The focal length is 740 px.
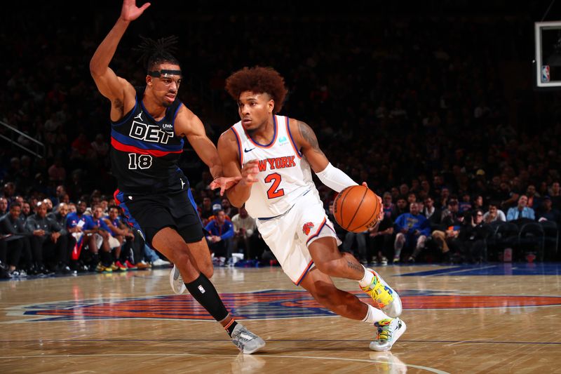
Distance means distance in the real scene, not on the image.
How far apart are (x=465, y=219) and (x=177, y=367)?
11256mm

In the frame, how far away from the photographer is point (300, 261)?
521cm

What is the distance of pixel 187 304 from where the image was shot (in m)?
8.15

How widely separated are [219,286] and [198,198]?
676 cm

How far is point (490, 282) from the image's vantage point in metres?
10.2

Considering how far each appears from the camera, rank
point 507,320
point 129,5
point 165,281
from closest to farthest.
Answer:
1. point 129,5
2. point 507,320
3. point 165,281

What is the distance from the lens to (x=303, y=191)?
210 inches

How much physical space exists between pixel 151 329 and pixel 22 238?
779 cm

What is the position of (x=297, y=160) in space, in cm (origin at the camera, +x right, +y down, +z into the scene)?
(12, -19, 528)

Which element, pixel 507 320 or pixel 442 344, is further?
pixel 507 320

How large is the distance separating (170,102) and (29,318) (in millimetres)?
3029

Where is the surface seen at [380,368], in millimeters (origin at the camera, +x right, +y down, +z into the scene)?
(578, 1046, 4281)

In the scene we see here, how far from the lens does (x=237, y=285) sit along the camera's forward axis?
10.8 metres

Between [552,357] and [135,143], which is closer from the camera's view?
[552,357]

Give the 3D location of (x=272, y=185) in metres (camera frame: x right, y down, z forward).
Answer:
(-0.06, -0.01, 5.23)

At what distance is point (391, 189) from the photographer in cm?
1700

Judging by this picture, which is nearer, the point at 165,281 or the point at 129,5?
the point at 129,5

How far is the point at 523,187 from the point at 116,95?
1221 cm

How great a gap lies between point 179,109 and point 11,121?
13.8 metres

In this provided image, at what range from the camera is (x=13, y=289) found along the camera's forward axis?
10859 millimetres

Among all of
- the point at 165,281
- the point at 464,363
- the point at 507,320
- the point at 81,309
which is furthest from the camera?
the point at 165,281

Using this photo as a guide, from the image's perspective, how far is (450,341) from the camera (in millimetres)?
5148

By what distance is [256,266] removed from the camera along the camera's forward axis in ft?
52.3
